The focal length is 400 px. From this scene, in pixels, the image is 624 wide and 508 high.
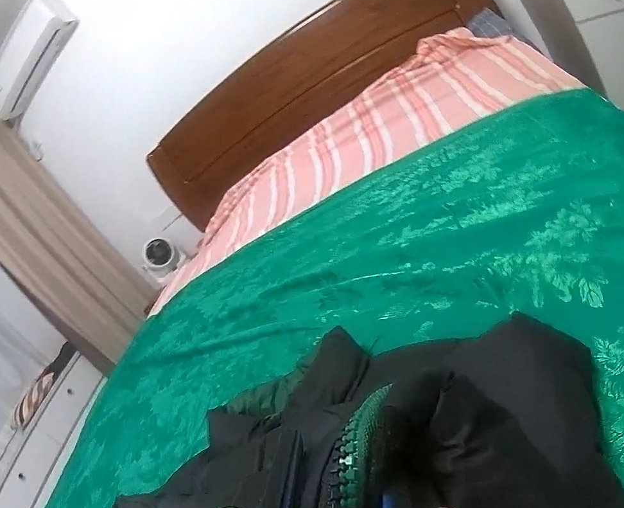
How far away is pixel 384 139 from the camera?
49.21 inches

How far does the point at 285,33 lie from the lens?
1.588 meters

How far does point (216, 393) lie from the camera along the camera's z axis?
0.621 m

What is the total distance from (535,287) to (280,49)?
5.359 feet

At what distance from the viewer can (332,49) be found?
156.4 centimetres

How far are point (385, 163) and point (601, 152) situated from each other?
68.9cm

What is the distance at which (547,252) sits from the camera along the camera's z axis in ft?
1.250

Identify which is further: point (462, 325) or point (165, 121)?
point (165, 121)

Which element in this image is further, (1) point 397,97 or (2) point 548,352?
(1) point 397,97

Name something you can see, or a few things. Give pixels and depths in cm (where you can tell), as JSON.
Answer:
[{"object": "wooden headboard", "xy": [329, 46], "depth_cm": 156.2}, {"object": "pink striped sheet", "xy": [393, 110], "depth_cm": 134.8}, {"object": "jacket", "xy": [508, 432]}]

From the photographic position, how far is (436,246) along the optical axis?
0.547 metres

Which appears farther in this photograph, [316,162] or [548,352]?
[316,162]

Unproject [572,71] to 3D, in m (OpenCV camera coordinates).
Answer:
(1.037, -0.833, 1.267)

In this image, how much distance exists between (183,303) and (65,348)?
1.590 metres

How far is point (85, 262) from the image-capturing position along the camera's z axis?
90.67 inches

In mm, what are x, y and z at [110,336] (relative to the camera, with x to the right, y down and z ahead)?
(-1283, 461, 2234)

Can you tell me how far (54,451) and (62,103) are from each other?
6.711 feet

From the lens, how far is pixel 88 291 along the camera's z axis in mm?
2246
